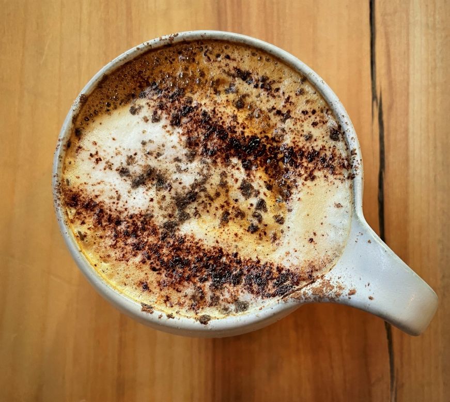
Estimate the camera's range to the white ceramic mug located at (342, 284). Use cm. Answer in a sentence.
Measured from the camera, the white ceramic mug located at (342, 284) is 20.7 centimetres away.
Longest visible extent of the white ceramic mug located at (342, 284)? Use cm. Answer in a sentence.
Measured along its longest side, the white ceramic mug located at (342, 284) is about 12.8 centimetres.
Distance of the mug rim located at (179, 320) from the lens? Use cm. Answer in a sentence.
The mug rim located at (179, 320) has a depth from the camera of 20.9 centimetres.
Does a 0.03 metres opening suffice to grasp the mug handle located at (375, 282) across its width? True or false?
True.
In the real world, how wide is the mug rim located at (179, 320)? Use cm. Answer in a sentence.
The estimated width of the mug rim located at (179, 320) is 9.7 centimetres.
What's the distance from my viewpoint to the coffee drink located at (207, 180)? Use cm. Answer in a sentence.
The coffee drink located at (207, 180) lies at roughly 22.6 centimetres from the camera.
